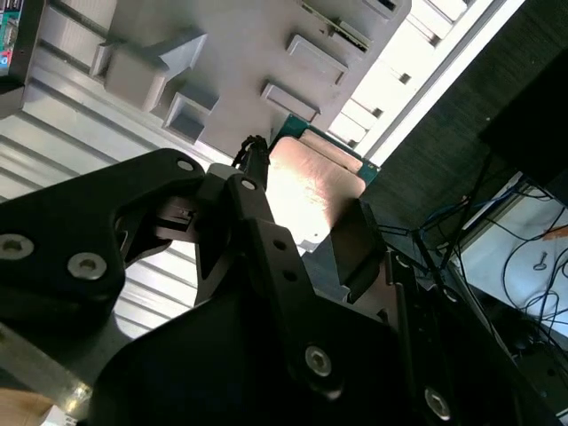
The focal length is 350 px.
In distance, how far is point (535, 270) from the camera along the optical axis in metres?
1.370

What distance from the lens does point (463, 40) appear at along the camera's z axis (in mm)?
315

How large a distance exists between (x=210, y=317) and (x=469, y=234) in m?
1.412

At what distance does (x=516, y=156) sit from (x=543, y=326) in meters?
0.970

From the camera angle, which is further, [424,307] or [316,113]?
[316,113]

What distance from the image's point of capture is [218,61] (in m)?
0.322

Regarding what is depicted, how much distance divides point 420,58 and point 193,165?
29.3 centimetres

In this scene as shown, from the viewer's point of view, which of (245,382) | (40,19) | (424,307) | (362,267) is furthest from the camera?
(40,19)

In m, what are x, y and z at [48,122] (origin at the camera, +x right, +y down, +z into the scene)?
(-0.243, -0.091, 0.360)

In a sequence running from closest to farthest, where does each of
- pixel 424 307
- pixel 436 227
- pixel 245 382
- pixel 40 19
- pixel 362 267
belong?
1. pixel 245 382
2. pixel 424 307
3. pixel 362 267
4. pixel 40 19
5. pixel 436 227

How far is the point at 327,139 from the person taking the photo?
14.2 centimetres

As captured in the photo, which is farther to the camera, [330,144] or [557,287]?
[557,287]

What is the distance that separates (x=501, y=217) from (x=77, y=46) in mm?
1339

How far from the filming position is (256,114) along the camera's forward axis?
34.7cm

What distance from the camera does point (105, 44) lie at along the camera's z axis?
0.286 meters

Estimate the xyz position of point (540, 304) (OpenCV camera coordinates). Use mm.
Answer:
(1094, 403, 1478)

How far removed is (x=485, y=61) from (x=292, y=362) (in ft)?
4.256

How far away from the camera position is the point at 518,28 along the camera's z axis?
1.032 m

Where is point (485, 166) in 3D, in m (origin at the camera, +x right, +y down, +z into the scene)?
(0.731, -0.158, 1.255)

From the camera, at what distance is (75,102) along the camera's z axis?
349mm

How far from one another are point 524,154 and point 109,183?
121.0 centimetres

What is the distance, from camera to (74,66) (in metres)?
0.332

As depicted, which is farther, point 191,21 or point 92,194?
point 191,21
